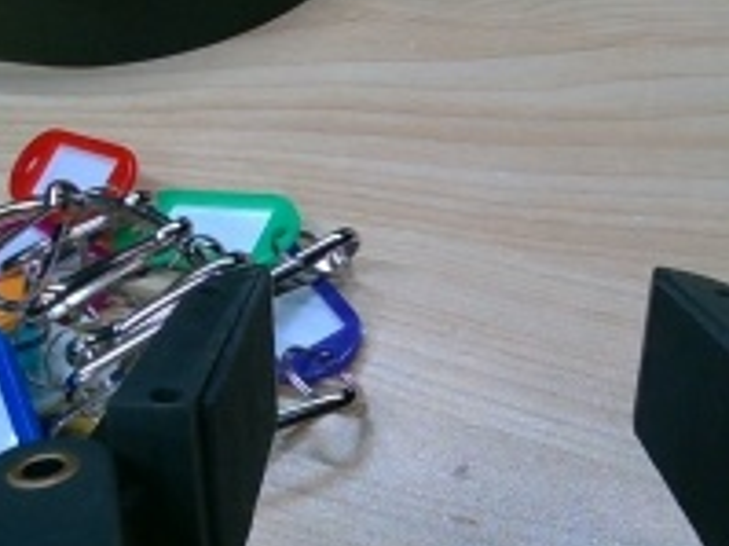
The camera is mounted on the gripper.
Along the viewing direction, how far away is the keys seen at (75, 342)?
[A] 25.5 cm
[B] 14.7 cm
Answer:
[B] 14.7 cm
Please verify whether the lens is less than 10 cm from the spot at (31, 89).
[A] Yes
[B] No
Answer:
[B] No
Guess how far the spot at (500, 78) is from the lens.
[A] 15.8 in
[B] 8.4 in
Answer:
[B] 8.4 in
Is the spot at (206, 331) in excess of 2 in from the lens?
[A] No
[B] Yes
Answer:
[B] Yes
